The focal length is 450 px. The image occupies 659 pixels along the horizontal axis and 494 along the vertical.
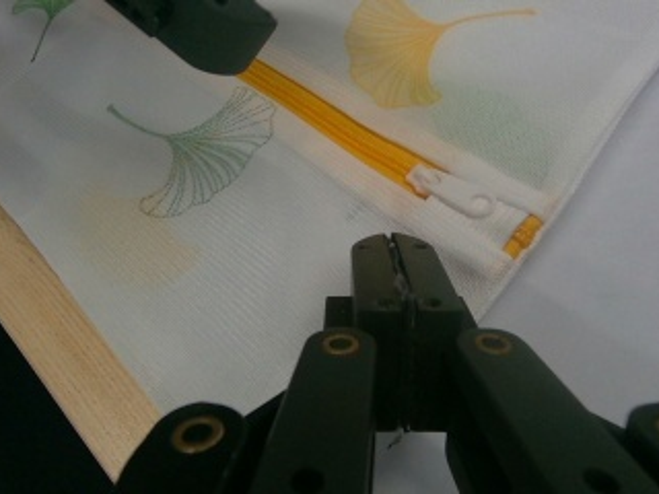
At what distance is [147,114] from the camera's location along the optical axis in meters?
0.165

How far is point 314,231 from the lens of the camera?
131 millimetres

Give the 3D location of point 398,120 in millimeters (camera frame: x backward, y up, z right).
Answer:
(-137, 39, 21)

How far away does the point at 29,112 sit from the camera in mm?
184

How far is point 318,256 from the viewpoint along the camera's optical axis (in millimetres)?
128

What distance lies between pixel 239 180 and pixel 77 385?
3.18 inches

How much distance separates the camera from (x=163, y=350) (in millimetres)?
132

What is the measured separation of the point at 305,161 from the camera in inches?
5.48

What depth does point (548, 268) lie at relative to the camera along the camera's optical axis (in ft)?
0.368

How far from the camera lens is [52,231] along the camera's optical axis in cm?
16.0

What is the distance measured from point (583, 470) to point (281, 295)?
0.093 meters

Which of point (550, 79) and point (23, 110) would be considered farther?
point (23, 110)

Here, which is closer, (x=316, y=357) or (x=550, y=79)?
(x=316, y=357)

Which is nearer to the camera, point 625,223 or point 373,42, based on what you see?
point 625,223

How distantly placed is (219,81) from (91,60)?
0.213 ft

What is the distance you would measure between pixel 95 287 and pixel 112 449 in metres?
0.049

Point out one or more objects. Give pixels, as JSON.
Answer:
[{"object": "white mesh bag", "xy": [225, 204]}]

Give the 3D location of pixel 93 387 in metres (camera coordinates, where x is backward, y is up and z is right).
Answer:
(-0.138, -0.043, -0.071)
